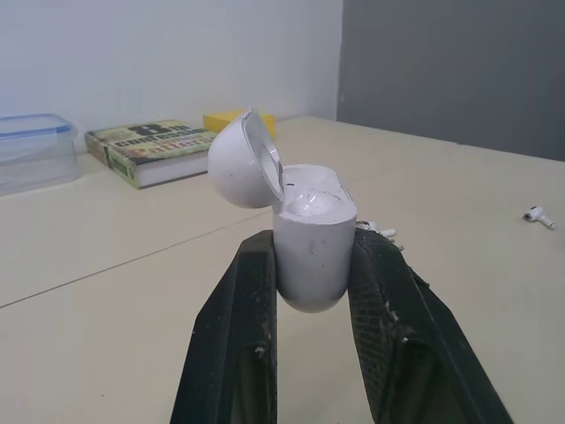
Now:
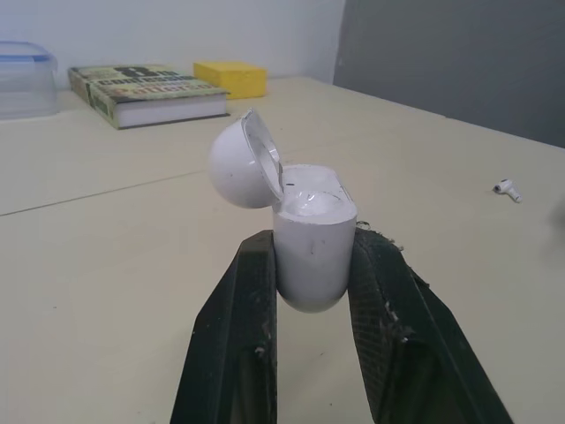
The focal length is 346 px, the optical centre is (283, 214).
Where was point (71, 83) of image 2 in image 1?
[88, 146]
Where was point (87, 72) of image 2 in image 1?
[104, 135]
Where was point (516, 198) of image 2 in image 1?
[549, 225]
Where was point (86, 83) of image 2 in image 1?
[104, 146]
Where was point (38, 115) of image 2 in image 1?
[60, 182]
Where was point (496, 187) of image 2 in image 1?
[526, 215]
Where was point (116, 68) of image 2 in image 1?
[130, 128]
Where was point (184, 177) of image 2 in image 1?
[211, 235]
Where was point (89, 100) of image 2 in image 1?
[107, 162]
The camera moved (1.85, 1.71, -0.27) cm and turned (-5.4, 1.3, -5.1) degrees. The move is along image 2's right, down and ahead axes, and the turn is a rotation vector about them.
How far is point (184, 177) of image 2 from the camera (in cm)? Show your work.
Match in image 1: (211, 235)
Lens distortion: small
With the camera's turn undone = (211, 235) rotated by (5.4, -1.3, 5.1) degrees = (203, 196)
Shift in x = 203 - 184 = 19 px
Pixels from centre = 203 - 283 = -80 px
Depth = (focal length * move right - pixels from centre * move ahead) / shift = (346 * 1.85 - (-80) * (-0.27)) / 19 = (640.1 - 21.6) / 19 = 618.5 / 19 = 32.6 cm
